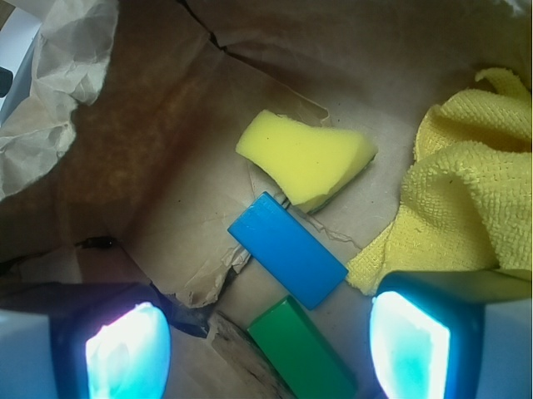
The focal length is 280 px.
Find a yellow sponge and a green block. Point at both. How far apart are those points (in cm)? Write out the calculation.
Yellow sponge: at (304, 159), depth ≈ 12.8 cm
Green block: at (301, 350), depth ≈ 14.4 cm
Offset across the image ≈ 9.9 cm
Depth offset = 14.4 − 12.8 = 1.6 cm
Straight-line distance = √(offset across the image² + depth offset²) = √(9.9² + 1.6²) = 10.0 cm
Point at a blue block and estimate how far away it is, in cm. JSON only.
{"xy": [287, 250], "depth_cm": 14.2}
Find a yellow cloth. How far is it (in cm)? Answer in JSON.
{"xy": [475, 200], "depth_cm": 10.0}
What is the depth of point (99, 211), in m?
0.172
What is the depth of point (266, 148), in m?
0.135
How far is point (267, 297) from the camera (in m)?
0.162
